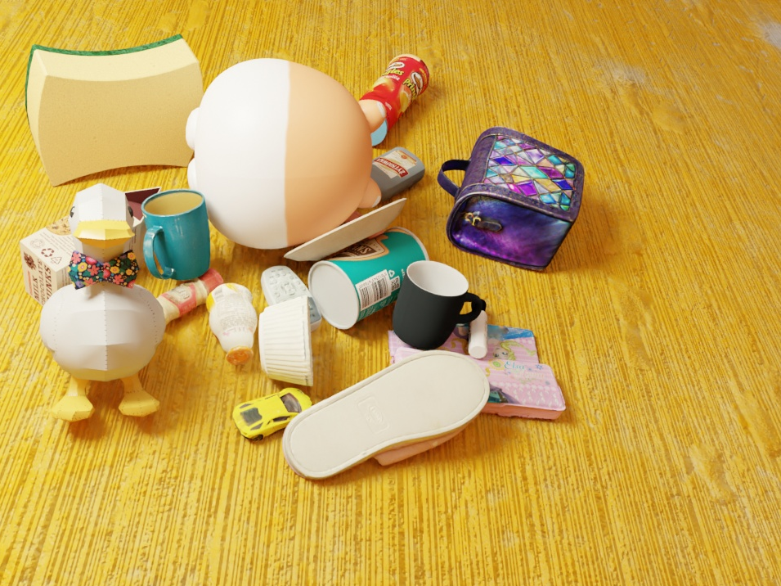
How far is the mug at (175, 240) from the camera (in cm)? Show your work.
Edge pixels: (176, 189), (176, 280)
Physical span across the line of sight ≈ 12.0 cm
Apparent span = 280 - 189 = 91 px
Focal length ≈ 750 px
Distance = focal length · physical span / apparent span = 750 · 12.0 / 91 = 98.9 cm
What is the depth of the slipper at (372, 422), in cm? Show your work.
Edge pixels: (290, 467), (483, 370)
Physical span across the line of sight ≈ 26.7 cm
Apparent span = √((483 - 290)² + (467 - 370)²) = 216 px
Distance = focal length · physical span / apparent span = 750 · 26.7 / 216 = 92.7 cm
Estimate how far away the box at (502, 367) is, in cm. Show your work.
Edge pixels: (391, 361), (554, 375)
Physical span across the line of sight ≈ 22.7 cm
Apparent span = √((554 - 391)² + (375 - 361)²) = 164 px
Distance = focal length · physical span / apparent span = 750 · 22.7 / 164 = 103.8 cm
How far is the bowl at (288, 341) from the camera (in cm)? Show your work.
Edge pixels: (288, 300), (293, 384)
Physical span across the line of sight ≈ 10.7 cm
Apparent span = √((293 - 288)² + (384 - 300)²) = 84 px
Distance = focal length · physical span / apparent span = 750 · 10.7 / 84 = 95.5 cm
